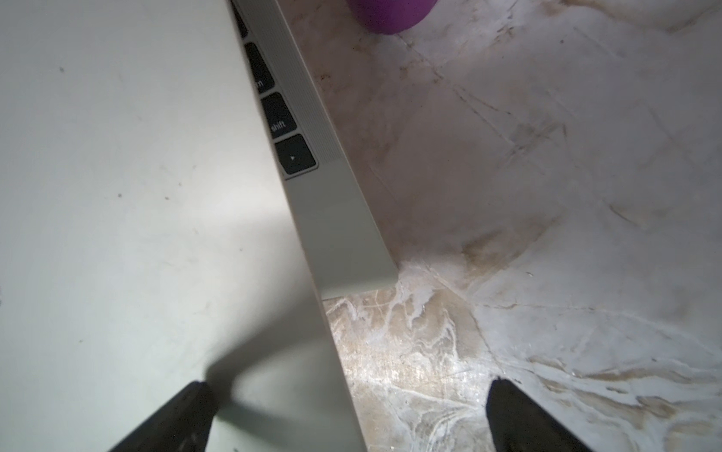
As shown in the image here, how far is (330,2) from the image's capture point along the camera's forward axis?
21.6 cm

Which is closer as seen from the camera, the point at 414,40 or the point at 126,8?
the point at 126,8

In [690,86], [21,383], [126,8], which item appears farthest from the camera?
[690,86]

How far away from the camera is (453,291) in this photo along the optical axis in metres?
0.19

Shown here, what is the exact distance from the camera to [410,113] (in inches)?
7.84

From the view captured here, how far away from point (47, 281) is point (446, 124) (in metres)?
0.21

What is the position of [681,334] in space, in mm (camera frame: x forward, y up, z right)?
(155, -53, 166)

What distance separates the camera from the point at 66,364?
10.4 centimetres

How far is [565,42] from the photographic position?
0.17 m

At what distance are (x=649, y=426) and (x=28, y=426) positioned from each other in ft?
0.99

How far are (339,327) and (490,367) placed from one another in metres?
0.10

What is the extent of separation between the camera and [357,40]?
0.21 metres

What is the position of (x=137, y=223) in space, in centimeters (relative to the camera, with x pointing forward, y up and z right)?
(8.6, 0.1, -6.8)

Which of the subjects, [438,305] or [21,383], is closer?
[21,383]

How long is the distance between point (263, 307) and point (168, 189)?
42 millimetres

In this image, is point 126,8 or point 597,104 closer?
point 126,8

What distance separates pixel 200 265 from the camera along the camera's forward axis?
8.6 centimetres

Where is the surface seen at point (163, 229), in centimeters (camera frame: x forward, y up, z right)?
(8.5, -0.1, -5.9)

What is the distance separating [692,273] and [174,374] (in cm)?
24.2

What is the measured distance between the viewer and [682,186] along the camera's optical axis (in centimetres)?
15.5

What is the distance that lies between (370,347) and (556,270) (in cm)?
12.7

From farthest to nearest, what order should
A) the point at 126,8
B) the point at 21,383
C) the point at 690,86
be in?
the point at 690,86 → the point at 21,383 → the point at 126,8

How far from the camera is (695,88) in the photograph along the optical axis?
15.3 centimetres
